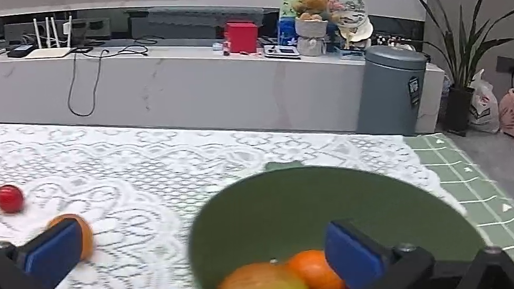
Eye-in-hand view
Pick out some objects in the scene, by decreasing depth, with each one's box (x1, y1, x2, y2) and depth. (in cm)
- white router: [25, 17, 71, 59]; 169.6 cm
- red box: [225, 22, 259, 54]; 165.9 cm
- gray trash can: [357, 46, 427, 135]; 132.0 cm
- orange fruit: [47, 214, 94, 260]; 31.7 cm

